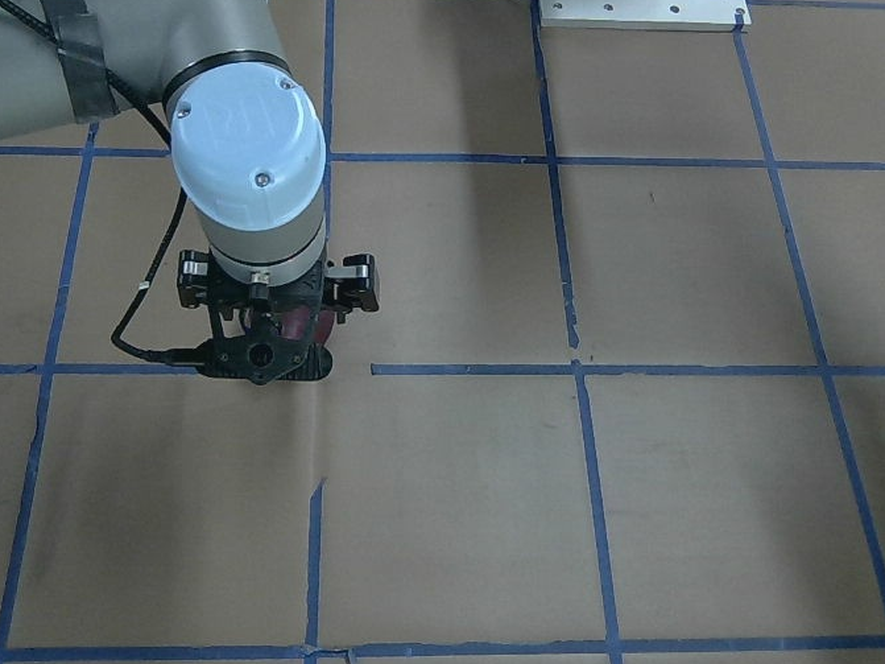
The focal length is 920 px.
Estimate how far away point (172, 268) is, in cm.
89.9
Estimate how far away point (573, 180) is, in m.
0.975
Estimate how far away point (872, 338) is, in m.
0.900
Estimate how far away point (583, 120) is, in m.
1.008
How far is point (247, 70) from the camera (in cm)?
46.9
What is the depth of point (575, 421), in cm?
83.6
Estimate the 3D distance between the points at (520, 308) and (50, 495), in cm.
45.7
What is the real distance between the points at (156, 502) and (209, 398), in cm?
10.0
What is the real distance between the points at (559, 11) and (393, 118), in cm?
25.3
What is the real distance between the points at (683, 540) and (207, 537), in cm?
40.7
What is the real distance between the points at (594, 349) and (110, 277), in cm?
47.3
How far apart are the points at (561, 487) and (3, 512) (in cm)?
47.7
